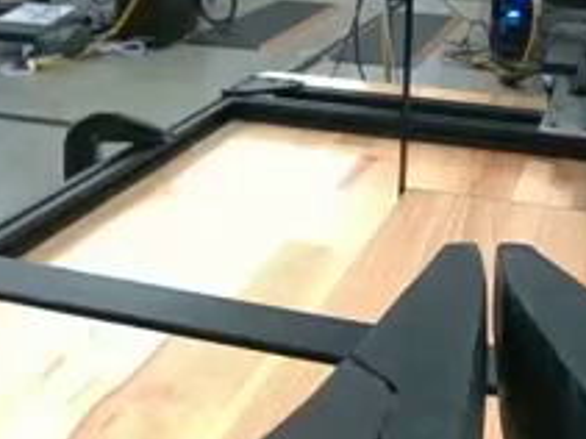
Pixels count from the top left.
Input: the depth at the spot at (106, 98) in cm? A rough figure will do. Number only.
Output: 384
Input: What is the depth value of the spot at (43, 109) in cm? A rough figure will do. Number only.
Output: 369
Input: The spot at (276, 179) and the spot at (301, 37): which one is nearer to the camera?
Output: spot at (276, 179)
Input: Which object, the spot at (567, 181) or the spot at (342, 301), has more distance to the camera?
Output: spot at (567, 181)
